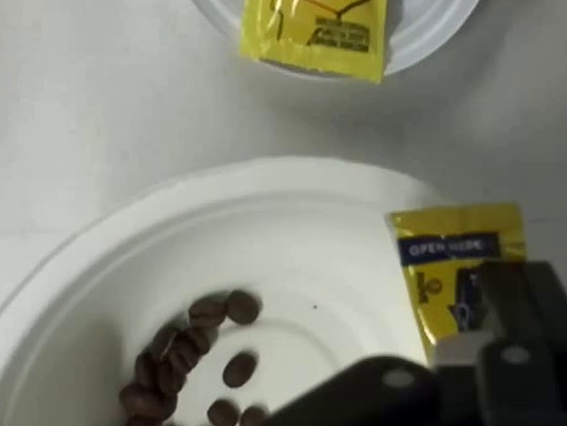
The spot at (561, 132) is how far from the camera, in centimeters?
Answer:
Roughly 25.1 cm
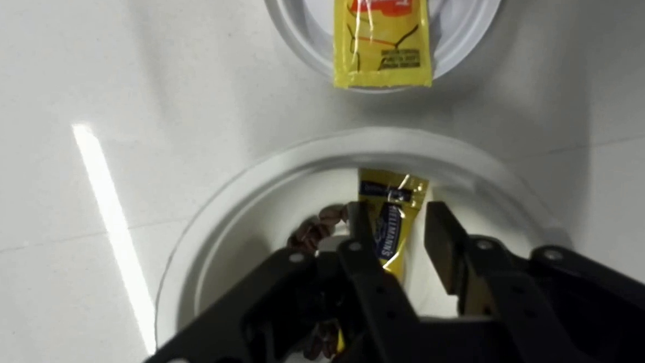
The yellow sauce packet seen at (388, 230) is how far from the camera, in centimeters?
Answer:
Roughly 16.1 cm
